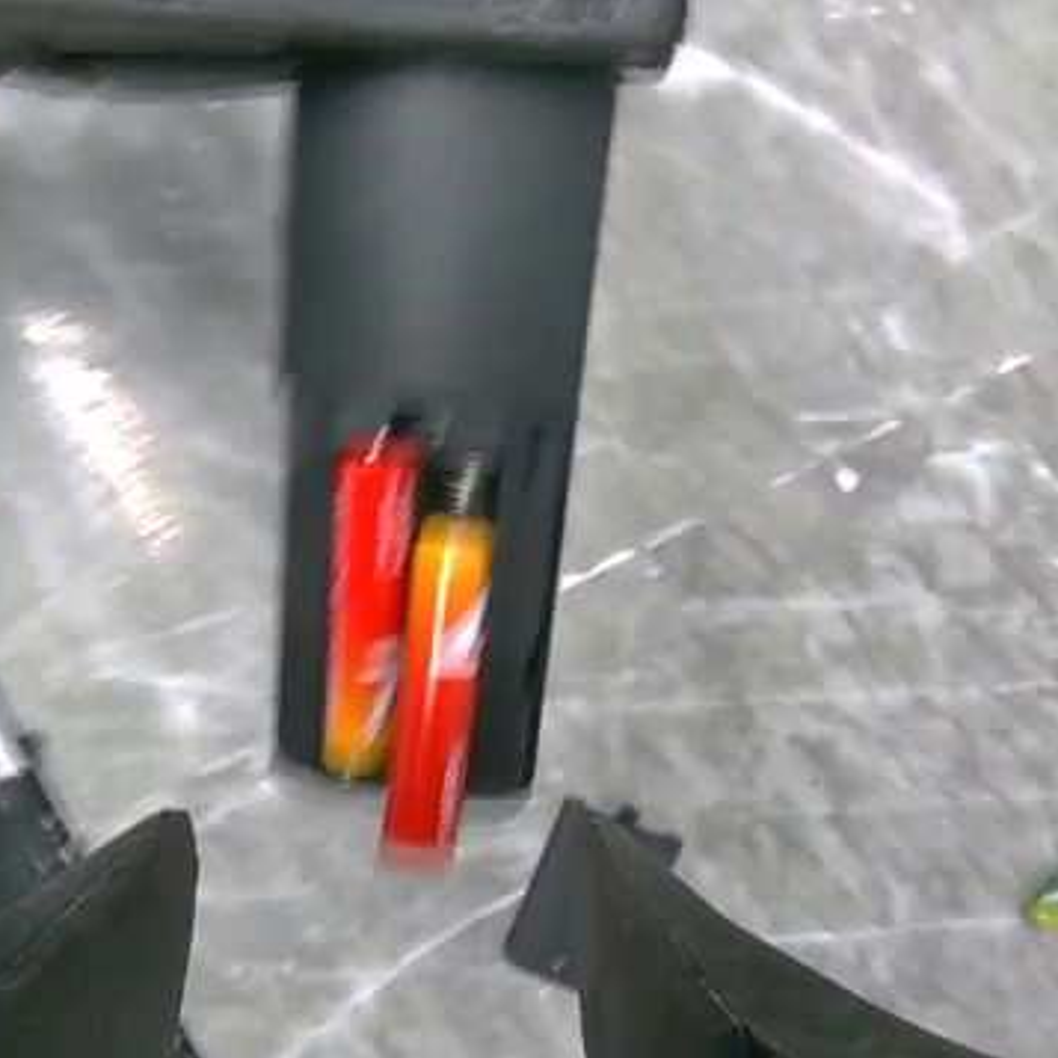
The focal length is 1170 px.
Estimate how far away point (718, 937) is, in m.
0.102
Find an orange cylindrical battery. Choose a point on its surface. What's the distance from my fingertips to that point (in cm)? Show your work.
Where the fingertips would meet: at (377, 843), depth ≈ 14.9 cm
Orange cylindrical battery: at (380, 466), depth ≈ 14.7 cm
Forward = object depth − fingertip depth = 14.7 − 14.9 = -0.2 cm
Right of the fingertips ≈ 0.0 cm
Down from the fingertips ≈ -4.7 cm
Distance = √(forward² + right² + down²) = √((-0.2)² + 0.0² + (-4.7)²) = 4.7 cm
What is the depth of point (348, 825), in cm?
35.8
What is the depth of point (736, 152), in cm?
32.3
